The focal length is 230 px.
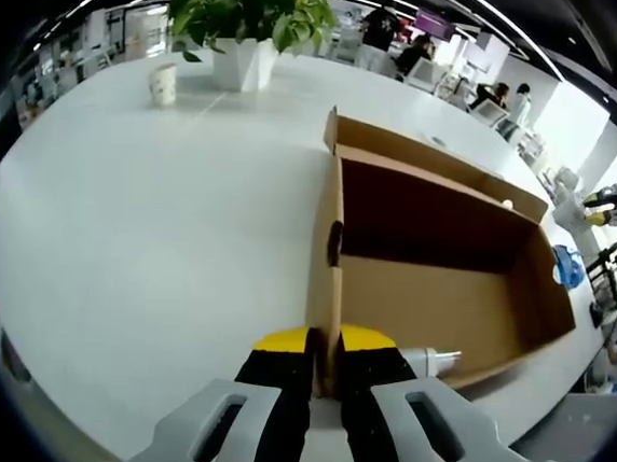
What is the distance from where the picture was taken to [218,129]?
324 millimetres

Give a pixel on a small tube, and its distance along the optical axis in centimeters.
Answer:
[432,359], 14.4 centimeters

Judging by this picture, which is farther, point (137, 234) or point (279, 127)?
point (279, 127)

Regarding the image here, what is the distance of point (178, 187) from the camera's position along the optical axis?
240 millimetres

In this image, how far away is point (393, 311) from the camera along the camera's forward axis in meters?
0.18

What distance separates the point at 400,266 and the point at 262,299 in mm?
134

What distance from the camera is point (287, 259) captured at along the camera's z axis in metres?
0.21

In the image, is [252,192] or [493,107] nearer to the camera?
[252,192]

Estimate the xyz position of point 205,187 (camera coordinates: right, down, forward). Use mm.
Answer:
(-122, -50, 246)

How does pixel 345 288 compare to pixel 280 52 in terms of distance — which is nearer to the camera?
pixel 345 288

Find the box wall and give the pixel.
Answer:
[325, 251]

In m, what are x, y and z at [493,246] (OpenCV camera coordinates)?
(0.228, 0.020, 0.214)

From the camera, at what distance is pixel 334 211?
0.447 ft

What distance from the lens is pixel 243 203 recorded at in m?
0.24

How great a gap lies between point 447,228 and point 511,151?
1.00 meters

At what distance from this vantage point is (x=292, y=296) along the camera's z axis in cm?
19.0

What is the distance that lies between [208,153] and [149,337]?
243 millimetres

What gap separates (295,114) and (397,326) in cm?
38.7

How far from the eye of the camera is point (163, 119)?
33.6cm
